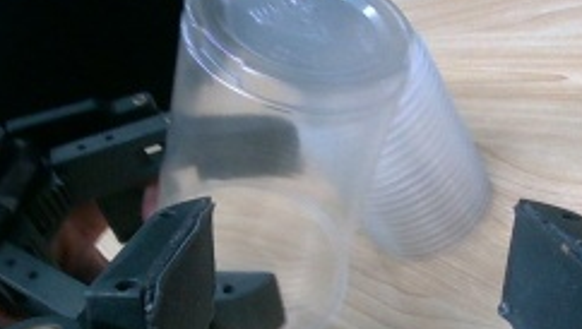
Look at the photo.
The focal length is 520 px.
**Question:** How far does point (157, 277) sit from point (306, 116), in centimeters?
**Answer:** 5.4 centimeters

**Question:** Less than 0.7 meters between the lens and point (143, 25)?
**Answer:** no

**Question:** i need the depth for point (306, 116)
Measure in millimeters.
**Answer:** 114 millimeters

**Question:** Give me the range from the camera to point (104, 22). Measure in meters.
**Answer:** 1.259 meters

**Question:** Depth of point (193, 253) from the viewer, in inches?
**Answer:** 3.3 inches

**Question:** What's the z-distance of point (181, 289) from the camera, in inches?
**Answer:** 3.1 inches

